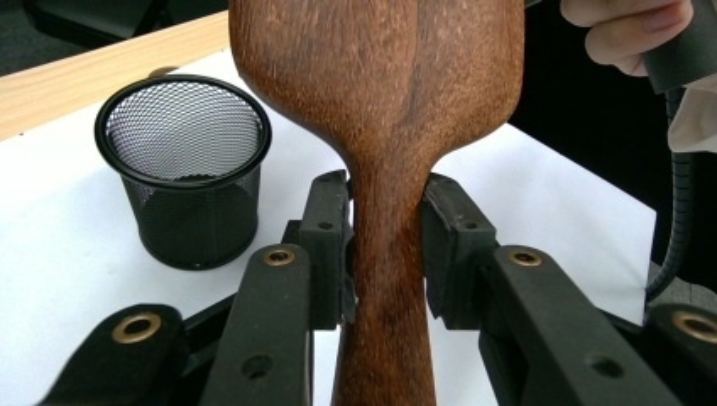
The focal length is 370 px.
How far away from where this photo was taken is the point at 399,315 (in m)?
0.091

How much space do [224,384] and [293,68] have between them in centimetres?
7.9

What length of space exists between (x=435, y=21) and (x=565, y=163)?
1.391ft

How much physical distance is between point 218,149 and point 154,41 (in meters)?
0.255

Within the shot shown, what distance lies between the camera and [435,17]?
0.099m

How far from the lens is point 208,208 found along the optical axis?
20.6cm

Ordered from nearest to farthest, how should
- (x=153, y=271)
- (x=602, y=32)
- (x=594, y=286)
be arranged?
(x=602, y=32), (x=153, y=271), (x=594, y=286)

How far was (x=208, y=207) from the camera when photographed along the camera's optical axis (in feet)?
0.673

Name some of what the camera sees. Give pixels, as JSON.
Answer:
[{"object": "black mesh cup", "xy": [183, 166]}]

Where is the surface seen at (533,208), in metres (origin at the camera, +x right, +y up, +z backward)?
(0.184, -0.006, -0.385)

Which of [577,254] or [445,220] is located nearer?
[445,220]

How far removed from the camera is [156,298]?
237 mm

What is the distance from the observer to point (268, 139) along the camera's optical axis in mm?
212

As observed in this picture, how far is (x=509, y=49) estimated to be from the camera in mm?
105

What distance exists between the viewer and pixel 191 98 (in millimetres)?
235

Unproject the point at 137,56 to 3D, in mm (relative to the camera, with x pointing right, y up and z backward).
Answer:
(-243, 161, -400)

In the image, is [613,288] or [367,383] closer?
[367,383]

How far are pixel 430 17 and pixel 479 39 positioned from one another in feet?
0.049
